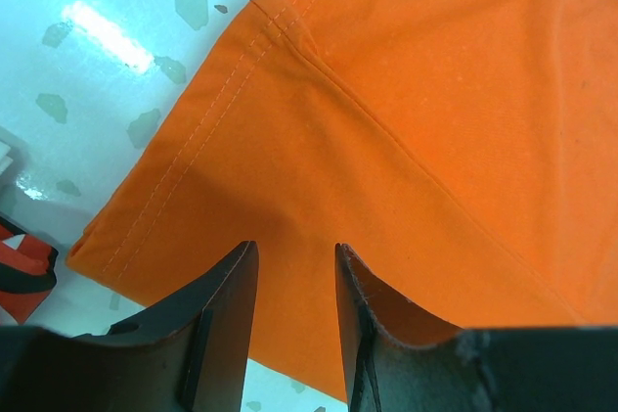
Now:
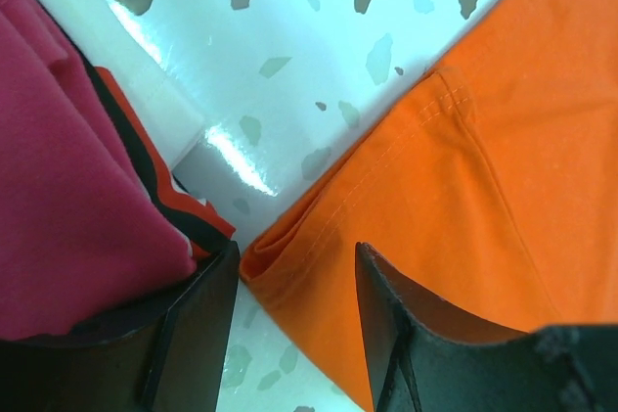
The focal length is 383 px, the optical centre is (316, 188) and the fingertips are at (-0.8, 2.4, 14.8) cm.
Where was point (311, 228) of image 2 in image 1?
[138, 196]
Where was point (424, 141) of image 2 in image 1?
[266, 80]
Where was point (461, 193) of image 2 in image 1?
[329, 129]
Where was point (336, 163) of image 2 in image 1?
[161, 125]
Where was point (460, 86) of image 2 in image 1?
[281, 10]
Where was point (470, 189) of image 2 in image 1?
[339, 123]
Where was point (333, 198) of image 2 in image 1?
[156, 161]
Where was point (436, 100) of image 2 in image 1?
[261, 32]
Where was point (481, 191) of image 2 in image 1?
[354, 122]
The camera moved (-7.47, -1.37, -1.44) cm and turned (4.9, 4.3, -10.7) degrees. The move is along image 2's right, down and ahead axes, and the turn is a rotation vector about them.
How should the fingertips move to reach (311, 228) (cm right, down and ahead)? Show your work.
Same point in image 1: (138, 196)
Lens distortion: small
Corrected for the turn = (138, 196) rotated by (-4.9, -4.3, 10.7) degrees = (100, 192)
Disparity in x = 100 - 311 = -211 px
Pixels from centre = 100 - 316 = -216 px
Depth = (focal length · move right - pixels from centre · move ahead) / disparity = (383 · (-7.47) - (-216) · (-1.44)) / (-211) = (-2861.01 - 311.04) / (-211) = -3172.05 / (-211) = 15.0 cm
Right of the camera = (x - centre x) · depth / focal length = (311 - 316) · 15.0 / 383 = -0.2 cm
Down from the camera = (y - centre y) · depth / focal length = (228 - 188) · 15.0 / 383 = 1.6 cm
Offset = (right, down, depth) - fingertips = (-0.2, 1.6, 15.0) - (-0.8, 2.4, 14.8) = (0.6, -0.8, 0.2) cm
Would the fingertips close on that exact spot? maybe
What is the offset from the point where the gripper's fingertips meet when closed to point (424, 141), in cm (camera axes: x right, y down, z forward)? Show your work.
Same point in image 1: (266, 80)
Lens distortion: small
Corrected for the turn = (266, 80) rotated by (-4.9, -4.3, 10.7) degrees = (256, 104)
Disparity in x = 256 - 424 = -168 px
Pixels from centre = 256 - 316 = -60 px
Depth = (focal length · move right - pixels from centre · move ahead) / disparity = (383 · (-7.47) - (-60) · (-1.44)) / (-168) = (-2861.01 - 86.4) / (-168) = -2947.41 / (-168) = 17.5 cm
Right of the camera = (x - centre x) · depth / focal length = (424 - 316) · 17.5 / 383 = 4.9 cm
Down from the camera = (y - centre y) · depth / focal length = (141 - 188) · 17.5 / 383 = -2.1 cm
Offset = (right, down, depth) - fingertips = (4.9, -2.1, 17.5) - (-0.8, 2.4, 14.8) = (5.7, -4.5, 2.7) cm
Would the fingertips close on that exact spot? no
